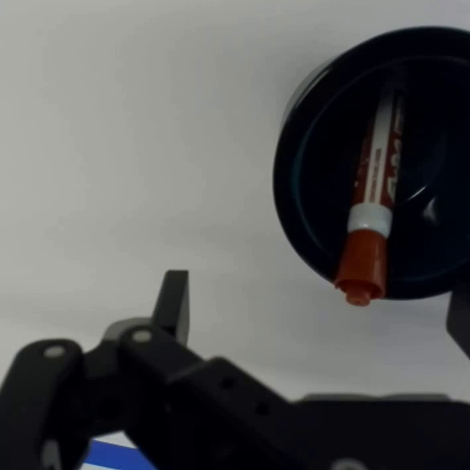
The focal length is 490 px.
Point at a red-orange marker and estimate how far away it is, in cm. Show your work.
Position in the image: (362, 268)
Edge pixels: (354, 187), (394, 192)
Size in pixels = √((394 - 354)² + (192 - 187)²) = 40 px
Real size ≈ 1.6 cm
Distance = focal length · real size / size in pixels = 490 · 1.6 / 40 = 19.6 cm
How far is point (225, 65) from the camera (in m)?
0.261
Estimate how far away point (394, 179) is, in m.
0.203
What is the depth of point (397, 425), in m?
0.089
